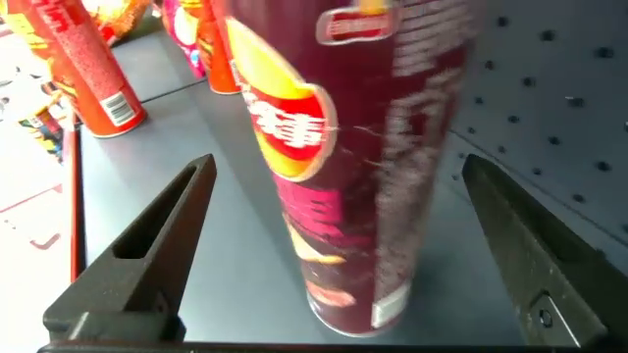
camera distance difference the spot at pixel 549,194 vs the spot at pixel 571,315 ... 127 millimeters.
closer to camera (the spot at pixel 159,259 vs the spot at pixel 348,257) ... The spot at pixel 159,259.
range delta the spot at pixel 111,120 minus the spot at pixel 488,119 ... 141 millimeters.
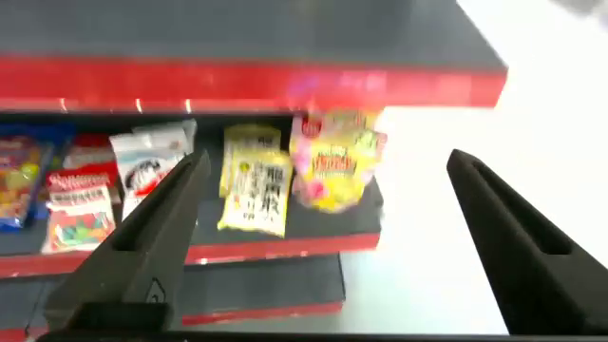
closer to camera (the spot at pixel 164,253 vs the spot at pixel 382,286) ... The spot at pixel 164,253.
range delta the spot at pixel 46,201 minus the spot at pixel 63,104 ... 347 millimeters.
